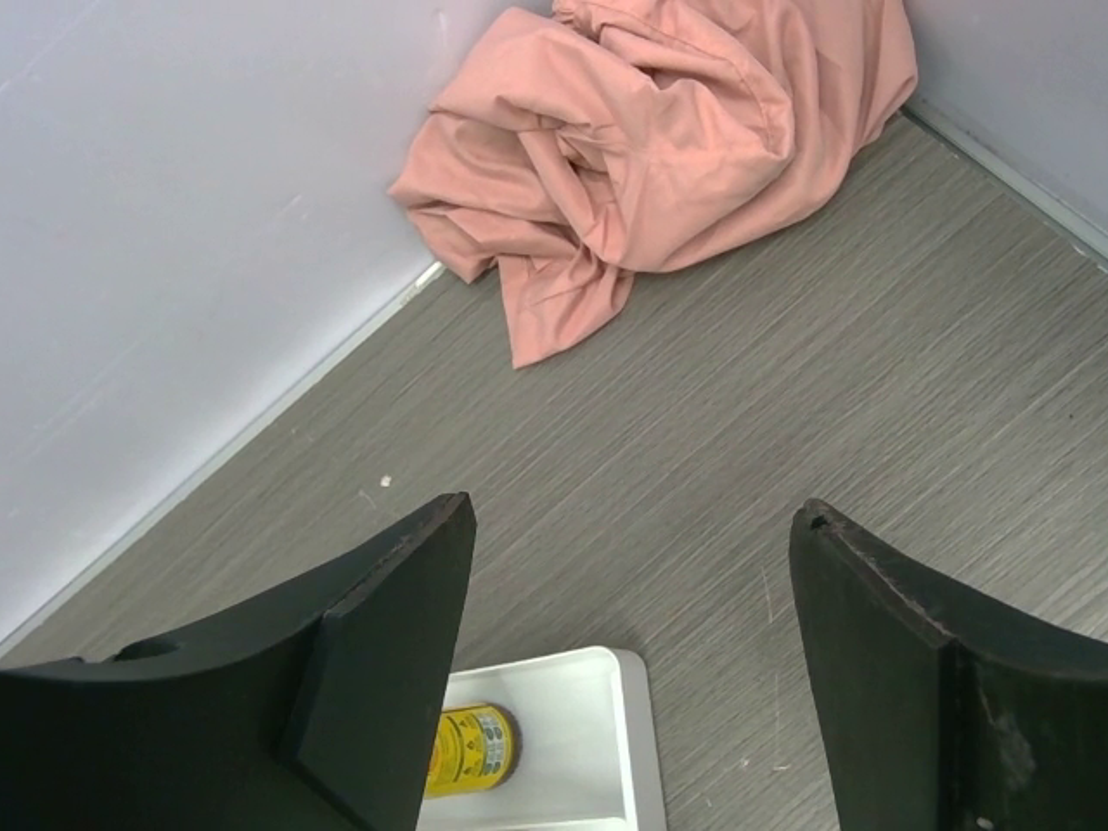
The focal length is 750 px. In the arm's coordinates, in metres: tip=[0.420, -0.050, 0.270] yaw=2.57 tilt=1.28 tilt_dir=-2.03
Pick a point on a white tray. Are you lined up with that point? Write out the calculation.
White tray: at (580, 786)
Going straight down, the gripper lands at: (819, 641)
Gap right in the picture ≈ -0.127 m
Gap up in the picture ≈ -0.067 m
Picture right, in the arm's axes = (cos(yaw), sin(yaw)) = (cos(2.57), sin(2.57)) = (-0.841, 0.541)
Picture up, in the arm's axes = (-sin(yaw), cos(yaw)) = (-0.541, -0.841)
Move = gap right × picture right + gap up × picture up = -0.127 × (-0.841, 0.541) + (-0.067) × (-0.541, -0.841) = (0.143, -0.012) m
New position = tip + move = (0.420, -0.050) + (0.143, -0.012) = (0.563, -0.062) m
Distance to move = √(0.143² + (-0.012)²) = 0.144 m
Lined up (within 0.02 m)? 0.144 ≥ 0.02, so no
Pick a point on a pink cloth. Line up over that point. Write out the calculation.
Pink cloth: at (646, 128)
Going straight down, the gripper lands at: (819, 641)
Gap right in the picture ≈ -0.048 m
Gap up in the picture ≈ 0.247 m
Picture right, in the arm's axes = (cos(yaw), sin(yaw)) = (cos(2.57), sin(2.57)) = (-0.841, 0.541)
Picture up, in the arm's axes = (-sin(yaw), cos(yaw)) = (-0.541, -0.841)
Move = gap right × picture right + gap up × picture up = -0.048 × (-0.841, 0.541) + 0.247 × (-0.541, -0.841) = (-0.093, -0.234) m
New position = tip + move = (0.420, -0.050) + (-0.093, -0.234) = (0.327, -0.284) m
Distance to move = √((-0.093)² + (-0.234)²) = 0.252 m
Lined up before the move (within 0.02 m)? 0.252 ≥ 0.02, so no
